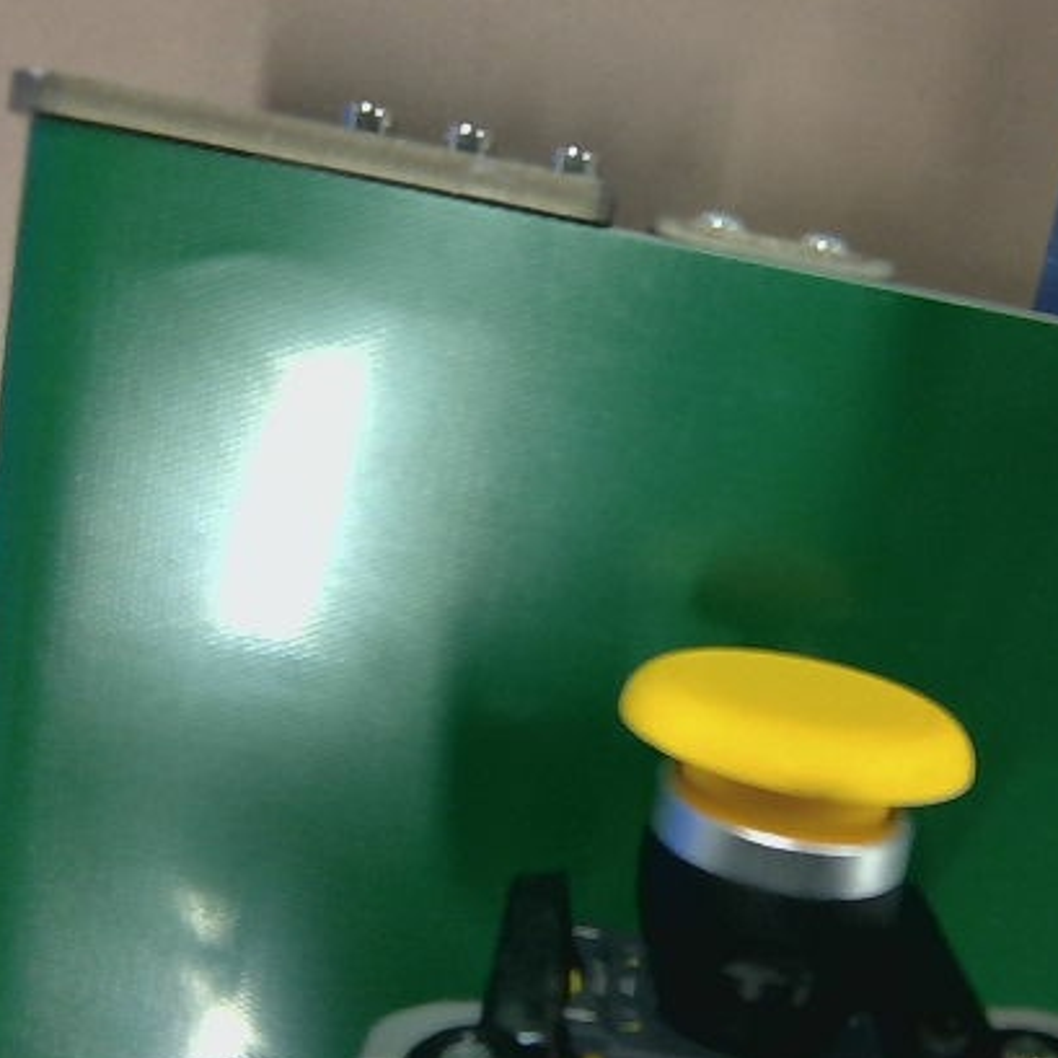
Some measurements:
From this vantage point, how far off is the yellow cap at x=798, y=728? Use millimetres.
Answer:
approximately 138 millimetres
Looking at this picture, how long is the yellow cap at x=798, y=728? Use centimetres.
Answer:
approximately 4.2 centimetres
